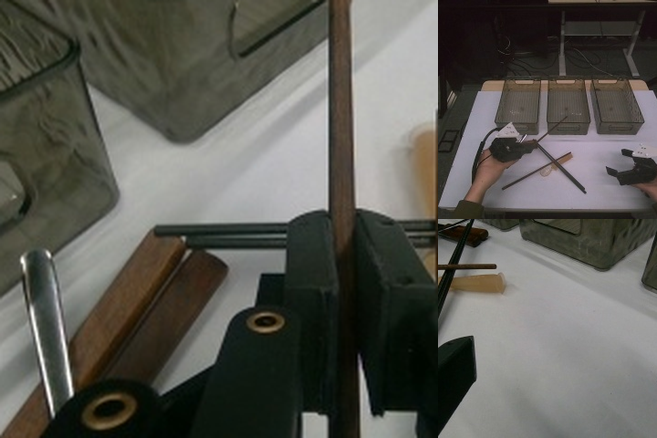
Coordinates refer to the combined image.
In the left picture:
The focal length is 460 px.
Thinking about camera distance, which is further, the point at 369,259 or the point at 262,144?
the point at 262,144

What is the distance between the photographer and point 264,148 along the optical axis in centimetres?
22.7

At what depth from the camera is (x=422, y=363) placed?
69mm

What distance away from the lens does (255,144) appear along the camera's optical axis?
228 mm

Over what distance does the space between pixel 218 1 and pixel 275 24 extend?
0.11 m

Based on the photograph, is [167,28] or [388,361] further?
[167,28]

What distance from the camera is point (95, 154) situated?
0.18m

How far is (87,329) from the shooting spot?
167 millimetres

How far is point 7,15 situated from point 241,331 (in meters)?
0.15

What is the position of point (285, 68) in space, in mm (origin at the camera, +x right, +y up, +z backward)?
(38, 85, -254)

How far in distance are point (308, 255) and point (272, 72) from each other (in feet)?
0.60

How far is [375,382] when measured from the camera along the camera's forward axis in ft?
0.24

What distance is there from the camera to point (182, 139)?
0.739 ft

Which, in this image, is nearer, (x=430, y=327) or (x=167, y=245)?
(x=430, y=327)

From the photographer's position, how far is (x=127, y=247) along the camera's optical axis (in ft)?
0.65

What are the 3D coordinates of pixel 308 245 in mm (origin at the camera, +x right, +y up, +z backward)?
(18, -5, -88)

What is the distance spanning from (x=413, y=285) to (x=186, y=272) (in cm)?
11.7
